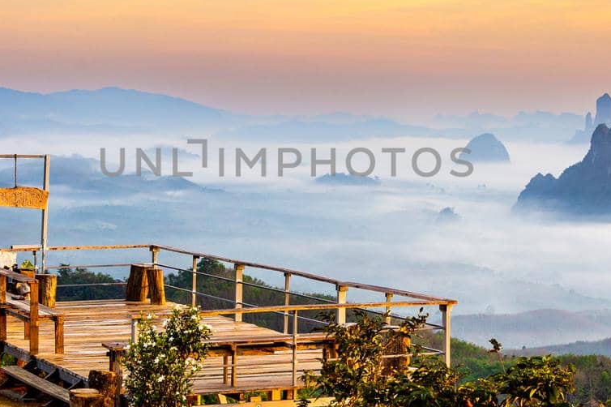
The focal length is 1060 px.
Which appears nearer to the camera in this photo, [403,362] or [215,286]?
[403,362]

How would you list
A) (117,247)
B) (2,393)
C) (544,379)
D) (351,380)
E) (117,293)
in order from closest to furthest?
(544,379), (351,380), (2,393), (117,247), (117,293)

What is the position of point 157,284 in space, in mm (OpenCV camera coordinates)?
(-2850, 1554, 20513)

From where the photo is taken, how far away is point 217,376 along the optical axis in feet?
47.1

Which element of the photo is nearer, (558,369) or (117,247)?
(558,369)

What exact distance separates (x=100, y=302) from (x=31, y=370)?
507cm

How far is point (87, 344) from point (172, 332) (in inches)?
156

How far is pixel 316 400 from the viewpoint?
14143 millimetres

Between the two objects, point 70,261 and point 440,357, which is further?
point 70,261

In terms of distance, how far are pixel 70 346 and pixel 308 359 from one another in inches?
136

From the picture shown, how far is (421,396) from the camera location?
1019 centimetres

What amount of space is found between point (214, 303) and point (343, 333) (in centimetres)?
5541

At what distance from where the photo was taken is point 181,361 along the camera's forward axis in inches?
468

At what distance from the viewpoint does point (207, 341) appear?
12354 millimetres

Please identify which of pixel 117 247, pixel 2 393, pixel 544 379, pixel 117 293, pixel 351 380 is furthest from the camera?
pixel 117 293

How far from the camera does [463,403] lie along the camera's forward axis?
32.5 feet

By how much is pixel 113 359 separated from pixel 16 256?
18.1 feet

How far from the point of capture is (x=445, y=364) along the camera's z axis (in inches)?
466

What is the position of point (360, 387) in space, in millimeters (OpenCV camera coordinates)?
(620, 2097, 12224)

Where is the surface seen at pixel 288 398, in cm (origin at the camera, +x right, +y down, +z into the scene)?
(-23, 264, 1452)

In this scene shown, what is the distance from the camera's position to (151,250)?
20.8 metres

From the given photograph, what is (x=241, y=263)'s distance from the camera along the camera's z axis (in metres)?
17.7

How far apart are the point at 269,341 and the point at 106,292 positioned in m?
18.3
